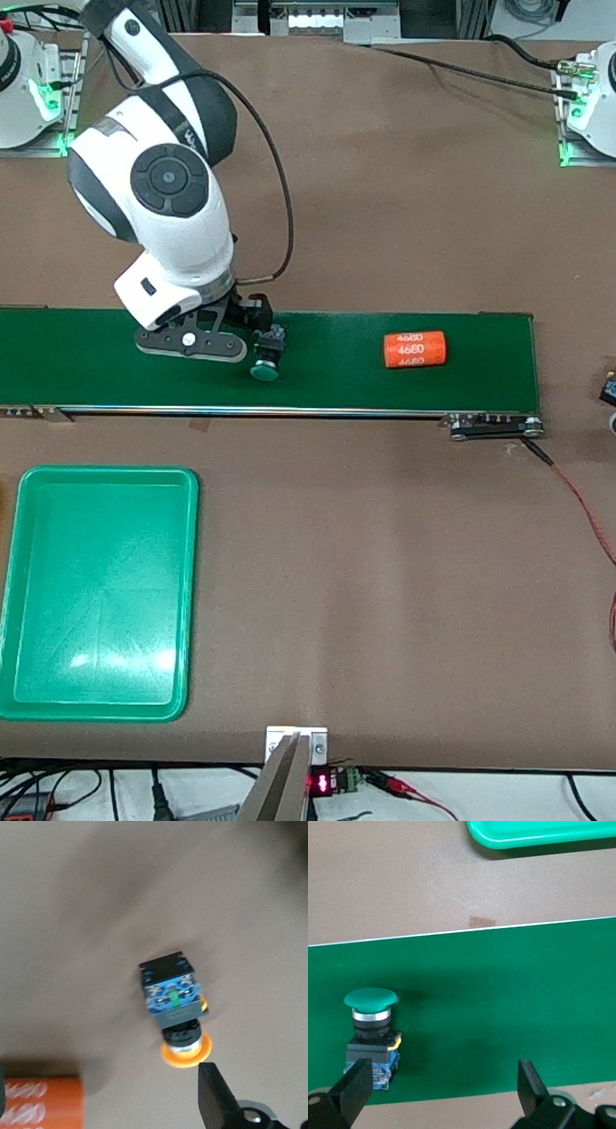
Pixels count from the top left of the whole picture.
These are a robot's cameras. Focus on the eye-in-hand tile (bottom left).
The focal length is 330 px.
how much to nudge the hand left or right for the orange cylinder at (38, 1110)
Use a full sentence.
Lining my fingers up with the orange cylinder at (38, 1110) takes a sideways move of 5.2 cm left.
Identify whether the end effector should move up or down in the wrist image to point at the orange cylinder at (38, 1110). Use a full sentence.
Judging by the wrist camera, the tool tip reaches alignment with the orange cylinder at (38, 1110) by moving down.
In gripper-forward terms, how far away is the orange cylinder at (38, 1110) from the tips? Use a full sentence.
The fingertips would draw level with the orange cylinder at (38, 1110) after a forward move of 6.8 cm.
